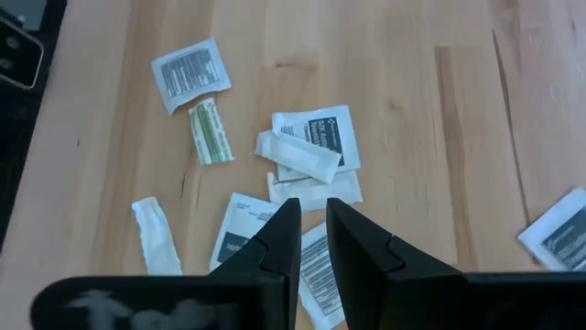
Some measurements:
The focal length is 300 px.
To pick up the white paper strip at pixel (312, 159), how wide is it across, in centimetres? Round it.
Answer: 2 centimetres
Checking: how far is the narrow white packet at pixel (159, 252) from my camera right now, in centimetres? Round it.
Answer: 20 centimetres
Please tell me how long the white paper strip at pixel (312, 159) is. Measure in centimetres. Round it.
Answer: 6 centimetres
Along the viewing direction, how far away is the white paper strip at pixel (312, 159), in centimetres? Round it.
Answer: 21 centimetres
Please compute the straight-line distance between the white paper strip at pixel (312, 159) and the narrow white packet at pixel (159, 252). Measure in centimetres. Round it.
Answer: 12 centimetres
